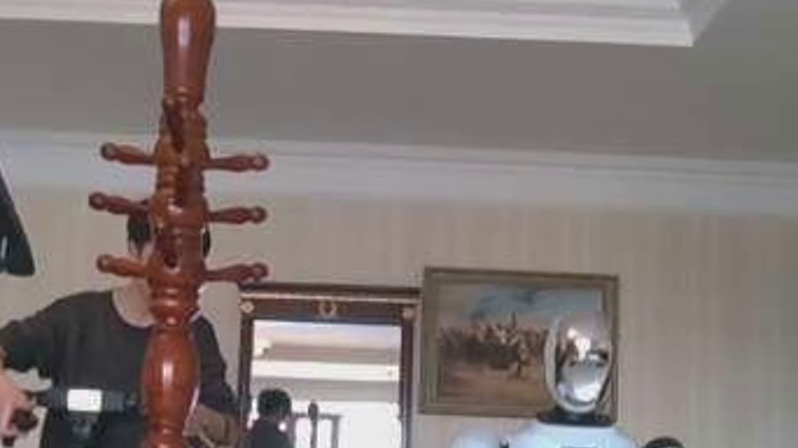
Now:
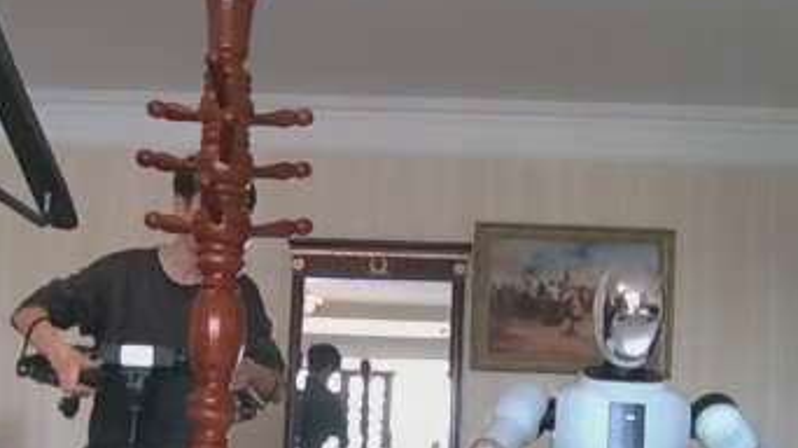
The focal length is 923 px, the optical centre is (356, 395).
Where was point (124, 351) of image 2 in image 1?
[72, 396]
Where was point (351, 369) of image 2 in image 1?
[299, 412]
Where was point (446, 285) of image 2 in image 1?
[395, 329]
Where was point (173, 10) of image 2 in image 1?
[125, 54]
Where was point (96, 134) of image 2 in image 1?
[48, 176]
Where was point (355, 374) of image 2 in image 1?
[303, 417]
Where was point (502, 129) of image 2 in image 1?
[450, 177]
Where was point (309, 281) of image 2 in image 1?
[257, 324]
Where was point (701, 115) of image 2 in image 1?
[642, 166]
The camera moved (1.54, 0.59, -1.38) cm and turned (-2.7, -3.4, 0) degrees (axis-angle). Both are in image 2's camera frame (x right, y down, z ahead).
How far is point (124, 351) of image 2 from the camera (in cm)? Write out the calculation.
In image 1: (72, 396)
Lens distortion: small
With the camera's turn undone = (72, 396) rotated by (2.7, 3.4, 0) degrees = (131, 353)
Disparity in x = 131 − 124 = 7 px, too small to triangulate
Estimated depth ≈ 219.8 cm
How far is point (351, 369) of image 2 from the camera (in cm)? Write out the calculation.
In image 1: (299, 412)
Lens distortion: small
With the camera's turn undone = (299, 412) rotated by (2.7, 3.4, 0) degrees = (354, 368)
Disparity in x = 354 − 351 = 3 px, too small to triangulate
Estimated depth ≈ 375.8 cm
